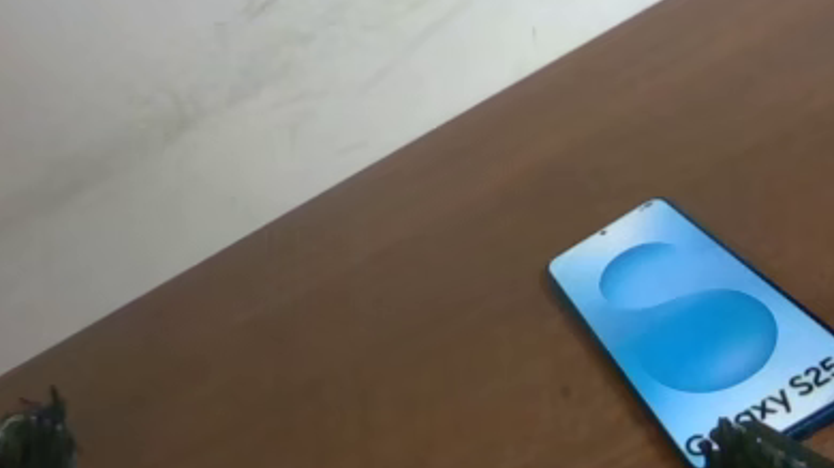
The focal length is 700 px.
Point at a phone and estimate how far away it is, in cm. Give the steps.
Pixel: (723, 351)
Edge pixels: (633, 386), (773, 284)
Apparent span = √((773 − 633)² + (386 − 284)²) = 173 px
Actual span ≈ 7.5 cm
Depth = focal length × actual span / apparent span = 700 × 7.5 / 173 = 30.3 cm
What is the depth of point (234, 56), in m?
0.591
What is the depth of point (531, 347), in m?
0.353
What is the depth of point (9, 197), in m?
0.625
